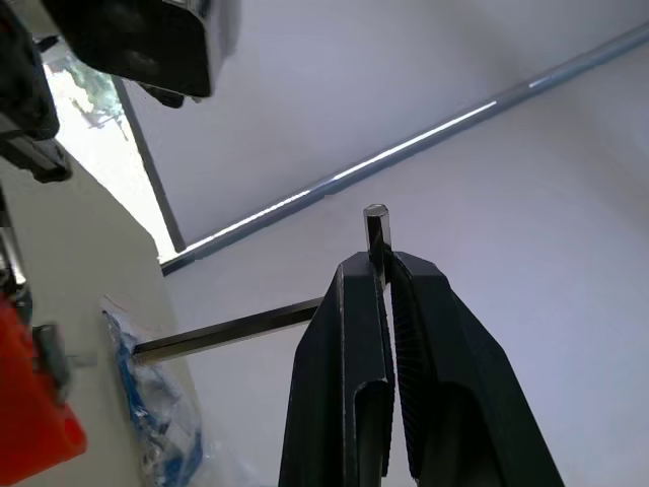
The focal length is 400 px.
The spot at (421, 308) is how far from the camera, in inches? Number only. 2.8
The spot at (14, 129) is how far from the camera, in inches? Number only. 4.6
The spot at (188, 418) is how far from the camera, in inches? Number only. 18.4
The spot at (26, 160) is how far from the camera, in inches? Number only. 5.2
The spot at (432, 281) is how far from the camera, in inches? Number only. 3.1
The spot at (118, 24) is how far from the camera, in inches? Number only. 4.5
